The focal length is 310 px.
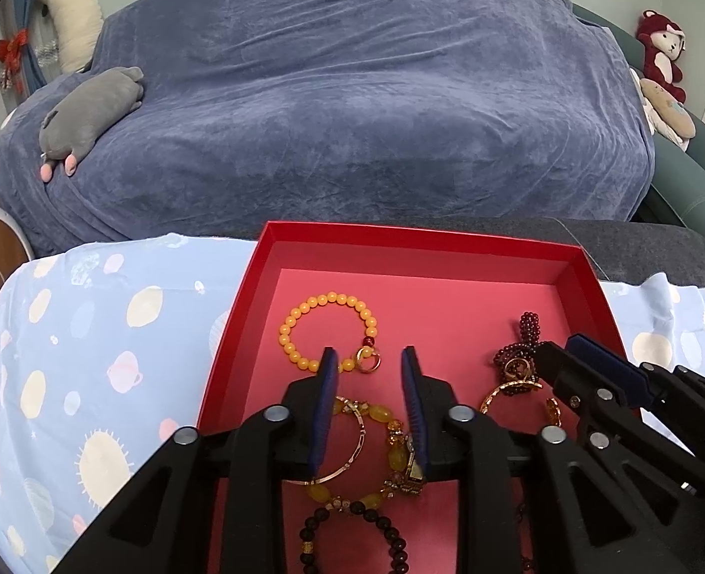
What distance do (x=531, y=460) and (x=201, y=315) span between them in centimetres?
23.0

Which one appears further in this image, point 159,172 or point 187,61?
point 187,61

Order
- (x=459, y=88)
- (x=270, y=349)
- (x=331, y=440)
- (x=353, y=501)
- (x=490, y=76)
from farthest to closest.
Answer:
(x=490, y=76) > (x=459, y=88) > (x=270, y=349) > (x=331, y=440) > (x=353, y=501)

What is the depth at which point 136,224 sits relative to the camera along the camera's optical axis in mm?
640

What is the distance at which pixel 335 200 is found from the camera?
0.692 metres

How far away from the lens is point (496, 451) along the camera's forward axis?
0.200 ft

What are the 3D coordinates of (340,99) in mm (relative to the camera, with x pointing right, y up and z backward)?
(-31, 422, -602)

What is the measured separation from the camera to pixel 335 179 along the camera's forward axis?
64.9 cm

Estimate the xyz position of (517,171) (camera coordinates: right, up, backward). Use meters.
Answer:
(0.410, 0.288, -0.651)

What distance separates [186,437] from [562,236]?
352mm

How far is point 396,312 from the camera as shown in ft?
0.714

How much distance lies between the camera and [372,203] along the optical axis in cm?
70.7

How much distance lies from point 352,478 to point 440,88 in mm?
841

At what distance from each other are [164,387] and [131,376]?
0.118 feet

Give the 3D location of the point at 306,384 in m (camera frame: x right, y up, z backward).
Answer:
(-0.016, -0.033, -0.099)

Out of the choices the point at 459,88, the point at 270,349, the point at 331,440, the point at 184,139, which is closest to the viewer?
the point at 331,440

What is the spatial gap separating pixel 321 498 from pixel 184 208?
70.4cm

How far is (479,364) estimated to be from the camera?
0.626 ft

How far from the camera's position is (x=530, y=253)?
20.3 cm

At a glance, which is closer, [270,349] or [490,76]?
[270,349]

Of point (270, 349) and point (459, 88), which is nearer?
point (270, 349)

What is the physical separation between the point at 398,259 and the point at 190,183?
1.966ft

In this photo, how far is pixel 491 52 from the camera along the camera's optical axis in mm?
712
